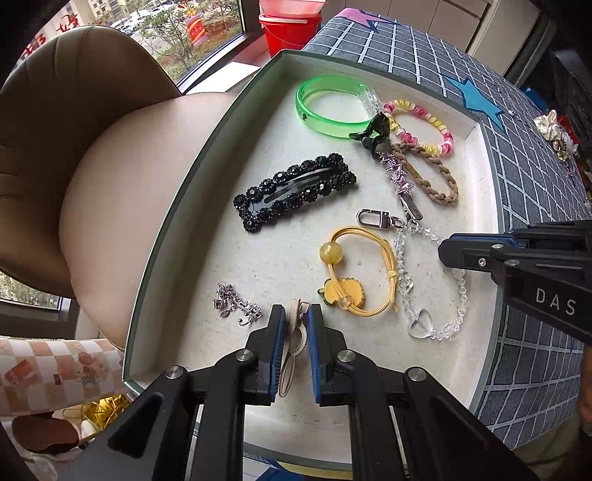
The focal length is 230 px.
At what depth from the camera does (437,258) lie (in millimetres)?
139

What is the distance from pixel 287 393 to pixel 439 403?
0.093 metres

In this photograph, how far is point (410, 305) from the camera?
0.131 m

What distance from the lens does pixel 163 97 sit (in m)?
0.345

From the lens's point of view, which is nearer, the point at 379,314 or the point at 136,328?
the point at 136,328

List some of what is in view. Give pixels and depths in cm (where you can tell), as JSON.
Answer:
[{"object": "braided brown tie", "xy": [428, 174]}, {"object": "pale beige clip", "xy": [293, 333], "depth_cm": 12.4}, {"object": "star clip", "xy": [401, 185], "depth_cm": 14.2}, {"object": "small silver charm", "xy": [237, 303], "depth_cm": 13.1}, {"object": "black beaded hair clip", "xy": [296, 192], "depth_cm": 14.0}, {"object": "green bangle", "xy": [329, 107]}]

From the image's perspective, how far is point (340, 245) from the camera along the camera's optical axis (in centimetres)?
13.4

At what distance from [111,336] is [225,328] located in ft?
0.878

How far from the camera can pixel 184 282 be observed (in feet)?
0.435

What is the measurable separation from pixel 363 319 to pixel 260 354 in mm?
72

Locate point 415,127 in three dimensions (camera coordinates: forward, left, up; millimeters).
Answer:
(167, -107, 115)

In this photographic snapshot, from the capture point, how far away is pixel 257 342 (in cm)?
9.0

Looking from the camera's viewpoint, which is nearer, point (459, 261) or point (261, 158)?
point (459, 261)

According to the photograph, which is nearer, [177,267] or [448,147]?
[177,267]

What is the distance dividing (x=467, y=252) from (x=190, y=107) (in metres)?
0.471

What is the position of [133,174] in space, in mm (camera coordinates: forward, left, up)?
(298, 281, 134)

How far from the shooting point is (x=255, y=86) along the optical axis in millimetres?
143

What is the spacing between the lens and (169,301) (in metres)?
0.124
